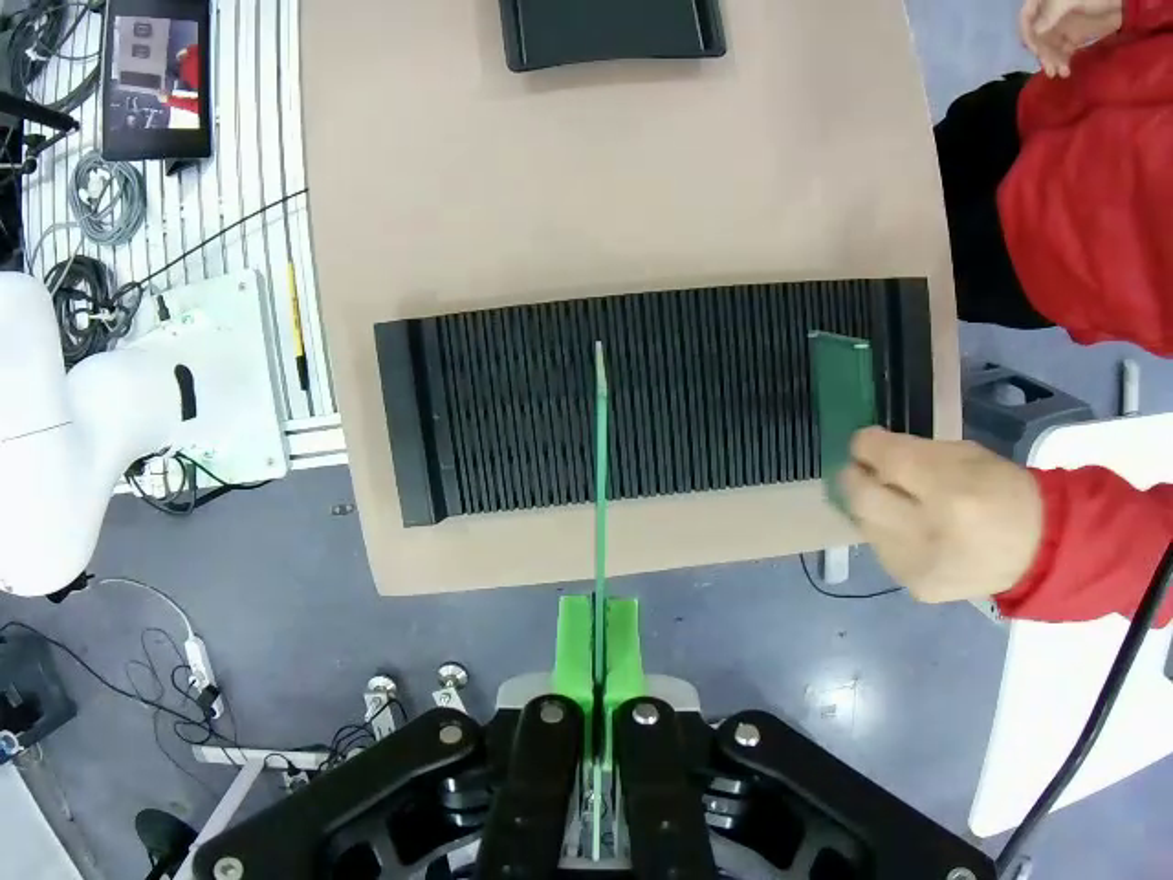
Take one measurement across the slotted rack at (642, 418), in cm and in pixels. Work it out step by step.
Physical span ≈ 17.7 cm
Opposite edges: (648, 292), (672, 494)
Span in pixels = √((672 − 648)² + (494 − 292)²) = 203 px
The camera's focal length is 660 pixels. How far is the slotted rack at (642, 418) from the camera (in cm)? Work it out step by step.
Distance from the camera = focal length × physical span ÷ span in pixels = 660 × 17.7 ÷ 203 = 57.5 cm
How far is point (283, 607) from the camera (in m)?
1.60
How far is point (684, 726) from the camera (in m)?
0.10
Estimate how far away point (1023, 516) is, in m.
0.28
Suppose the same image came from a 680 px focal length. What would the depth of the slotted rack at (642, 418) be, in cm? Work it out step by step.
Distance from the camera = focal length × physical span ÷ span in pixels = 680 × 17.7 ÷ 203 = 59.3 cm
